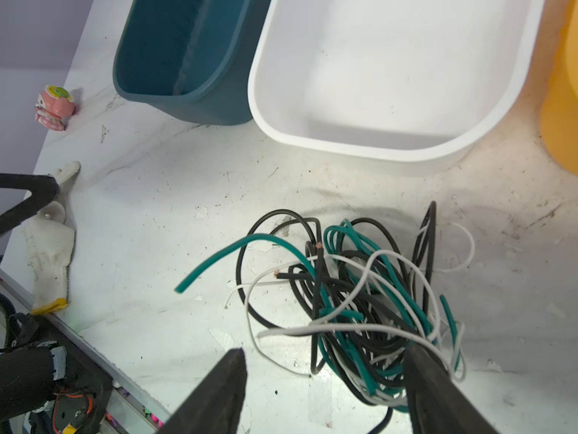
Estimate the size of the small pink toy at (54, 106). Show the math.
Actual size ~ 6.2 cm
Edges: (44, 125), (65, 89)
Apparent size = sqrt((65 - 44)**2 + (125 - 89)**2) = 42 px
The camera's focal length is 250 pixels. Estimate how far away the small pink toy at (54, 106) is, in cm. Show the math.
Depth = focal length * actual size / apparent size = 250 * 6.2 / 42 = 36.9 cm
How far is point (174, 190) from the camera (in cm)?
28.5
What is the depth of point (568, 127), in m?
0.121
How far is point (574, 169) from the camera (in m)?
0.144
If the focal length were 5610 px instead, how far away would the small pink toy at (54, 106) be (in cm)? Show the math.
Depth = focal length * actual size / apparent size = 5610 * 6.2 / 42 = 828.1 cm
